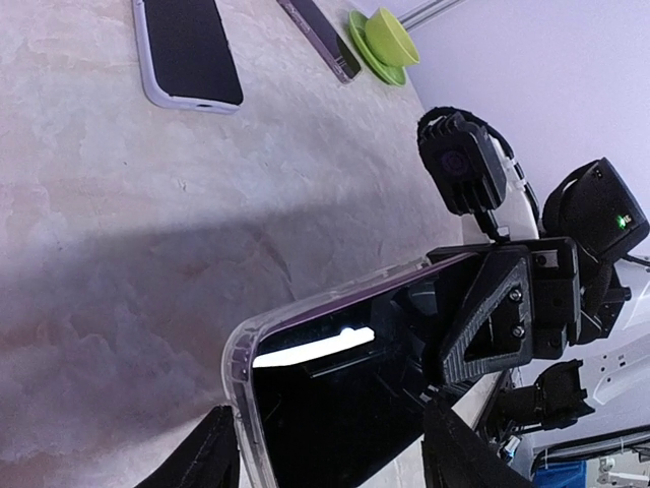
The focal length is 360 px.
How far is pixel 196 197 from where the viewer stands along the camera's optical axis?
7.57 inches

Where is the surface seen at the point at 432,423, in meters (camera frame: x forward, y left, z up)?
(0.086, -0.029, -0.048)

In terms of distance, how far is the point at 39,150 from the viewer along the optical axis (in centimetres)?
12.5

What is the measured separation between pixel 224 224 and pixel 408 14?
0.743m

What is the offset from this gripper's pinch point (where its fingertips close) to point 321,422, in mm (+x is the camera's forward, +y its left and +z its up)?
(6, 3, -3)

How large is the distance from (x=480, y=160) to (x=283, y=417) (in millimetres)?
148

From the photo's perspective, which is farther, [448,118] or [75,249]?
[448,118]

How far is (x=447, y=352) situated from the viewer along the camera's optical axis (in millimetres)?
142

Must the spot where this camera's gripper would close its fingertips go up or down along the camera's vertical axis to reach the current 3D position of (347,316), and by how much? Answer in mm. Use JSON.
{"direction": "up", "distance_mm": 28}

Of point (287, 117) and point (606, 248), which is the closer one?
point (606, 248)

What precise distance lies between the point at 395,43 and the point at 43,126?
0.483m

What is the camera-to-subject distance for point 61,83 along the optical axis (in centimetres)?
13.9

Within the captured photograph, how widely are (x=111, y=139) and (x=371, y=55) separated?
412 millimetres

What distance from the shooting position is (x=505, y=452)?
447mm

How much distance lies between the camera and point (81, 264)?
0.132 m

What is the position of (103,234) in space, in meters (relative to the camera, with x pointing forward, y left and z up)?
(0.144, 0.103, 0.005)

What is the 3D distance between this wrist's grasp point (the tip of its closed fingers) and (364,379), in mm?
23

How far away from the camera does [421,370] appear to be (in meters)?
0.135

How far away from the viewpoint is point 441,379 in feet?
0.463

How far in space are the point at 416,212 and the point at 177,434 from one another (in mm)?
369

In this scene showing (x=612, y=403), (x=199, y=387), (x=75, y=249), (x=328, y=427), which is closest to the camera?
(x=328, y=427)

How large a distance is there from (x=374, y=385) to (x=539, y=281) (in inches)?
4.77

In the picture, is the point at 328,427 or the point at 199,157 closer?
the point at 328,427

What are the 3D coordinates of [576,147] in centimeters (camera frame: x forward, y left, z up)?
(54.8, -47.3, 18.3)

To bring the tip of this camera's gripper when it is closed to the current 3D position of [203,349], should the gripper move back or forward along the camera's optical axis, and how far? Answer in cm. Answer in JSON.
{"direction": "forward", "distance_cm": 7.3}

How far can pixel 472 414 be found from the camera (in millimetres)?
398

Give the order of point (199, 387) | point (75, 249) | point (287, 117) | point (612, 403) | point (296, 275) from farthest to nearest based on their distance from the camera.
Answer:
point (612, 403) > point (287, 117) > point (296, 275) > point (199, 387) > point (75, 249)
